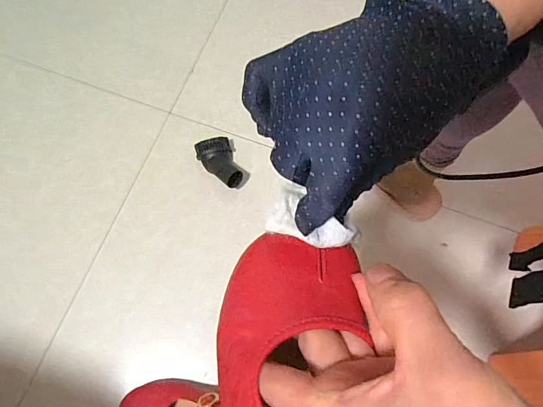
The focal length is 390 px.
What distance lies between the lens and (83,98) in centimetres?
79.3

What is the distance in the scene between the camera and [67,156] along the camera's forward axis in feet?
2.454

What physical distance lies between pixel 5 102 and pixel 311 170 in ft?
2.654

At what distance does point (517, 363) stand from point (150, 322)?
572mm

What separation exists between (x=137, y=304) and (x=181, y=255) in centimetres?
10.9

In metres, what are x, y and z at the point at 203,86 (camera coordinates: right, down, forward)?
(-0.140, -0.241, 0.802)

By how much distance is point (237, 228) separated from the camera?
2.320ft

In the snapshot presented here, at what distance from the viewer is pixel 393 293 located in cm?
15.9

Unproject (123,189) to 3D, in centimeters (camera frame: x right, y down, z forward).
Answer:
(-27.9, -2.6, 73.5)

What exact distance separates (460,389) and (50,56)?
37.01 inches

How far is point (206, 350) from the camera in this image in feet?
2.093

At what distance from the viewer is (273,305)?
0.716 feet

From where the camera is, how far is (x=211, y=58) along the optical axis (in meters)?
0.814

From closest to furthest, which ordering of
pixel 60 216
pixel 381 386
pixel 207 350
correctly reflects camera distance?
pixel 381 386 < pixel 207 350 < pixel 60 216

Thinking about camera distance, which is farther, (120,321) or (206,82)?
(206,82)

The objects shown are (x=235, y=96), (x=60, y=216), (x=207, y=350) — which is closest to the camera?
(x=207, y=350)

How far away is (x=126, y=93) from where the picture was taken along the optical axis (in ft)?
2.610

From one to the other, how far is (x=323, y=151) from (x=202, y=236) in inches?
21.39

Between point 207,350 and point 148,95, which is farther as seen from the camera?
point 148,95

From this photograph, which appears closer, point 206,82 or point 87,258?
point 87,258

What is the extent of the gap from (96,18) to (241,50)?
1.115 ft

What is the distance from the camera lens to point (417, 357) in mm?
146

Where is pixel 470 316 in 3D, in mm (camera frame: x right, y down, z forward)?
(340, 193, 673)
